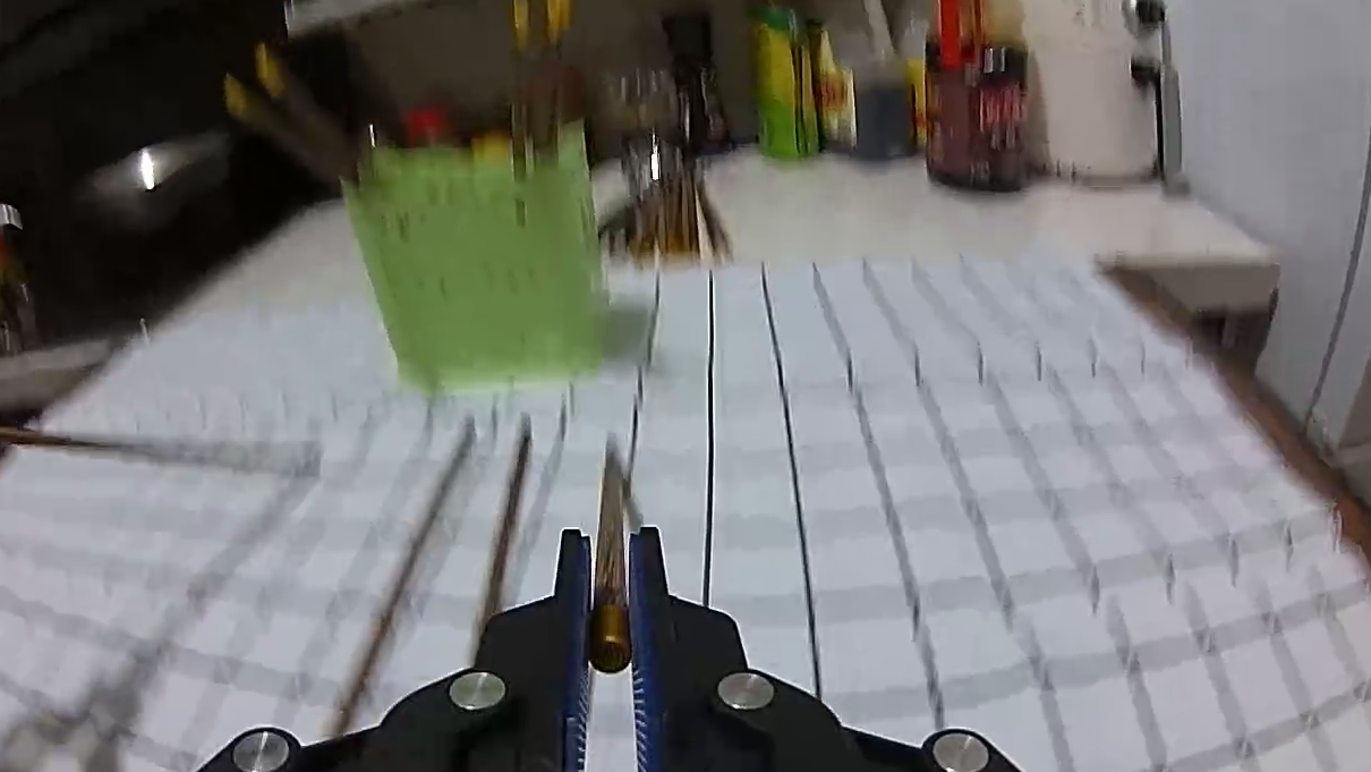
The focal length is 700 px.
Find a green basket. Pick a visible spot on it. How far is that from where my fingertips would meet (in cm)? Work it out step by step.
Where the fingertips would meet: at (613, 575), depth ≈ 12.9 cm
Green basket: at (480, 259), depth ≈ 38.9 cm
Forward = object depth − fingertip depth = 38.9 − 12.9 = 26.0 cm
Right of the fingertips ≈ -7.3 cm
Down from the fingertips ≈ -10.7 cm
Total distance = √(forward² + right² + down²) = √(26.0² + (-7.3)² + (-10.7)²) = 29.0 cm
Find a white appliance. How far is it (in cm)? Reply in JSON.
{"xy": [1084, 8], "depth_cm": 52.3}
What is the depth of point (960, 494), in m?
0.283
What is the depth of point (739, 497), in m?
0.309
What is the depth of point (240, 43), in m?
0.826
